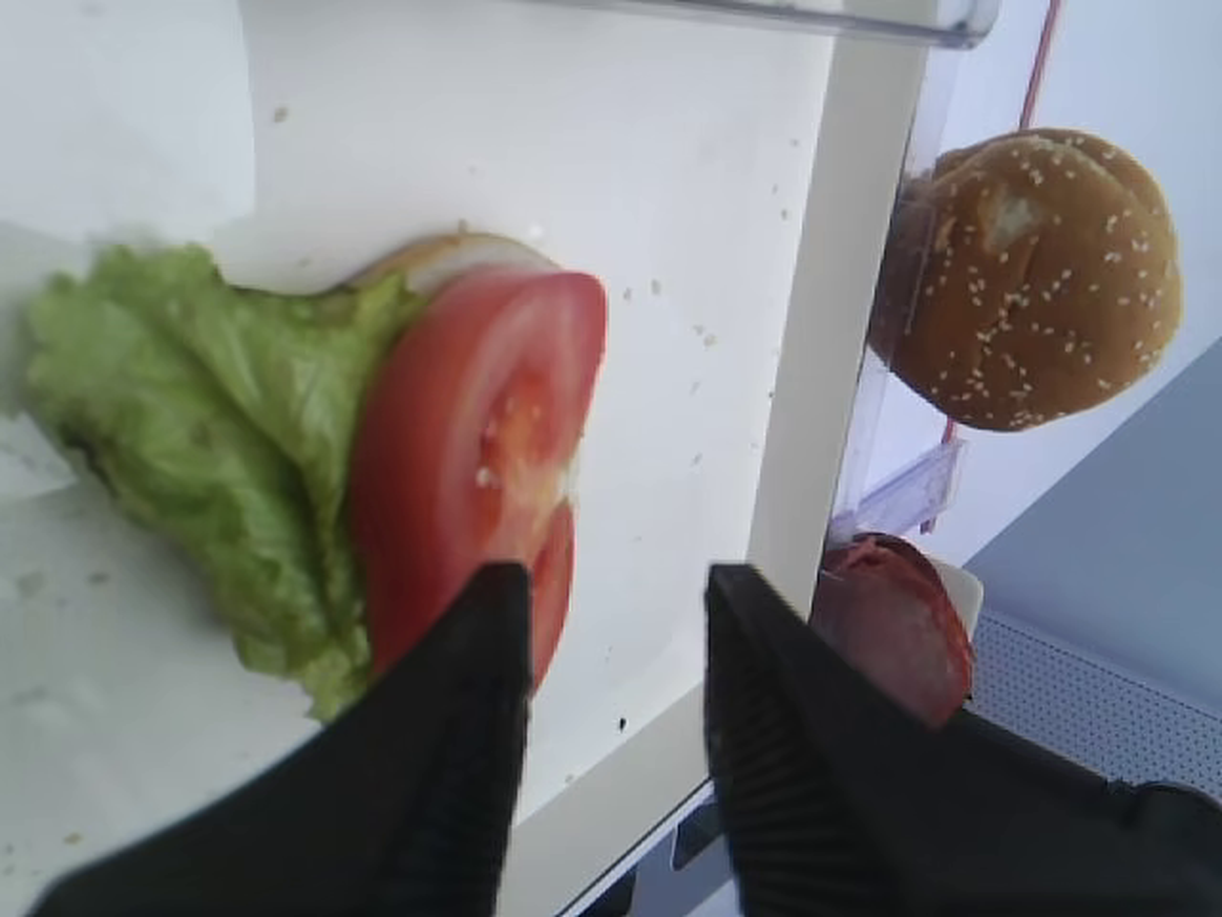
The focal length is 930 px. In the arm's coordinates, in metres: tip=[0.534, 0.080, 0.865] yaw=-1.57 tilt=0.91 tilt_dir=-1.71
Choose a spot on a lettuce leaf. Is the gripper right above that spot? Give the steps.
Lettuce leaf: at (210, 396)
Going straight down, the gripper lands at: (405, 519)
Offset right in the picture ~ -0.014 m
Offset up in the picture ~ 0.019 m
Picture right, in the arm's axes = (cos(yaw), sin(yaw)) = (cos(-1.57), sin(-1.57)) = (0.001, -1.000)
Picture up, in the arm's axes = (-sin(yaw), cos(yaw)) = (1.000, 0.001)
Move = offset right * picture right + offset up * picture up = -0.014 * (0.001, -1.000) + 0.019 * (1.000, 0.001) = (0.019, 0.014) m
Goal = tip + move = (0.534, 0.080) + (0.019, 0.014) = (0.553, 0.094) m
Distance to move = sqrt(0.019**2 + 0.014**2) = 0.024 m
Lined up (within 0.02 m)? 0.024 >= 0.02, so no
